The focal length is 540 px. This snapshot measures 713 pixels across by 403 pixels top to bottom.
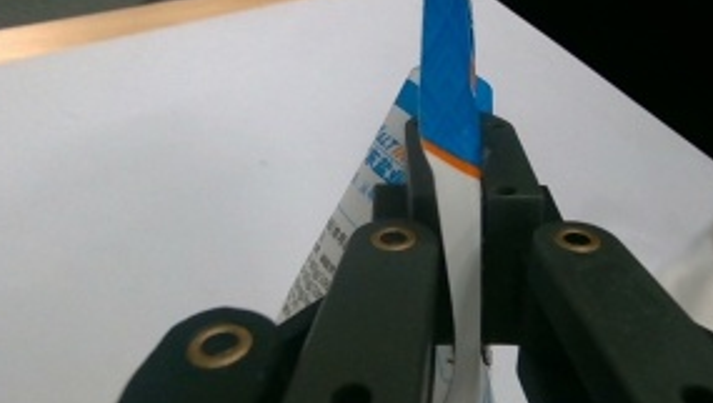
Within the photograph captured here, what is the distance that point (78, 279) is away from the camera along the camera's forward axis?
0.816ft

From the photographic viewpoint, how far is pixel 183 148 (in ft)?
1.019

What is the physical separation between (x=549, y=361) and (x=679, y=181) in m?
0.433

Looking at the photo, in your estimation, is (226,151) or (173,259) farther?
(226,151)

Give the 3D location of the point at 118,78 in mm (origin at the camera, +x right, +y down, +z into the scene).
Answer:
(-138, -73, 332)

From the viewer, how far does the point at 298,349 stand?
70mm

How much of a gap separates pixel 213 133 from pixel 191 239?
7.5cm

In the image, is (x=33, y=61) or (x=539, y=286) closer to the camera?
(x=539, y=286)

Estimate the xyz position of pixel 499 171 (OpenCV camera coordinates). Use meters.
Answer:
(0.025, -0.005, 0.094)

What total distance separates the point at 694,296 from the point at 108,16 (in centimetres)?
40.4

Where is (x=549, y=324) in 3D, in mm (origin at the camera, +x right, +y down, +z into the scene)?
(26, 17, 72)

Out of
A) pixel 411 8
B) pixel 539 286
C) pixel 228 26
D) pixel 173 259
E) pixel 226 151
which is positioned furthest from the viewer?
pixel 411 8

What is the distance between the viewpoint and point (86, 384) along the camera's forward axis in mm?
223

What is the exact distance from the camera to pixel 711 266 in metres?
0.259

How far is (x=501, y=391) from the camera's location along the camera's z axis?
264 millimetres

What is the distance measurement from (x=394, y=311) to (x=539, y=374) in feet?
0.088

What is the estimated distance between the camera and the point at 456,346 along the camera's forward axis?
0.272ft

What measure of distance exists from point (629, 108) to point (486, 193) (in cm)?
46.9

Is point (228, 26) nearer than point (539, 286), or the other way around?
point (539, 286)

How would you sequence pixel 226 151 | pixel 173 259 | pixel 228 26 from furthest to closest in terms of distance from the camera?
1. pixel 228 26
2. pixel 226 151
3. pixel 173 259

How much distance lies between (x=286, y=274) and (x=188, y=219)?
56 millimetres

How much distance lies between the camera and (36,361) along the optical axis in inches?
8.81

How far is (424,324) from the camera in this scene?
0.063 meters
